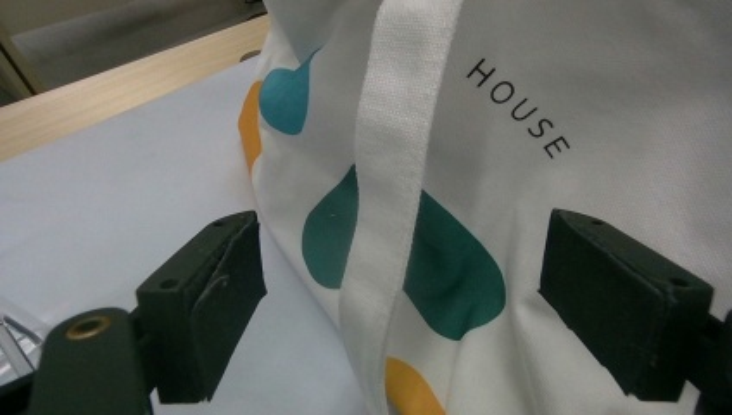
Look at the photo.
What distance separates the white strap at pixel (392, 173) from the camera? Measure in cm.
Somewhere near 10.5 centimetres.

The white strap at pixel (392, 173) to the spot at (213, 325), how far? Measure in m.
I get 0.059 metres.

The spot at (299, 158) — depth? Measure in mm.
Estimated at 208 millimetres.

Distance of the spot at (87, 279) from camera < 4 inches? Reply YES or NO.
NO

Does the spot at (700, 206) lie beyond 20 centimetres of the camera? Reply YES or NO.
NO

